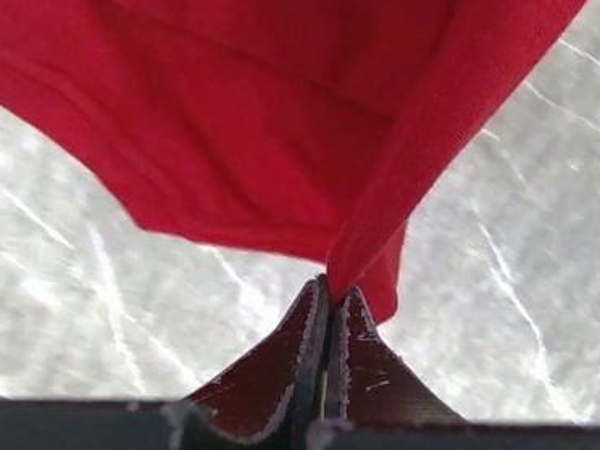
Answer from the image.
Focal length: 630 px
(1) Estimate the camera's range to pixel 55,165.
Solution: Maybe 263 mm.
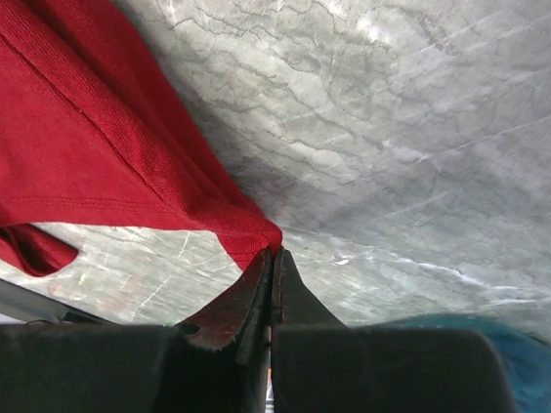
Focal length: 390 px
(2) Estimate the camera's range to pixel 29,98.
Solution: Maybe 144 mm.
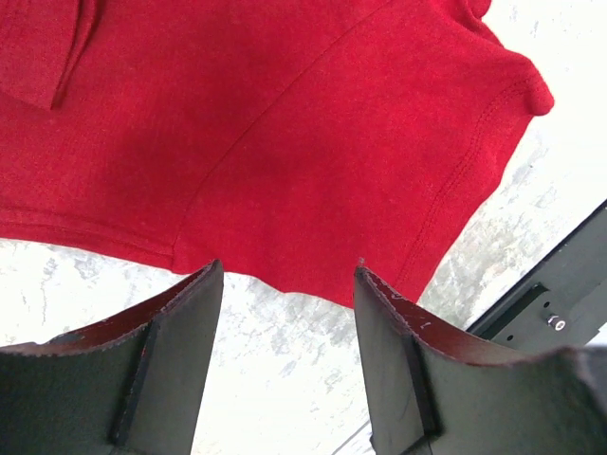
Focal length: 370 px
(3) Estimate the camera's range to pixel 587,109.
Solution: Maybe 246 mm.
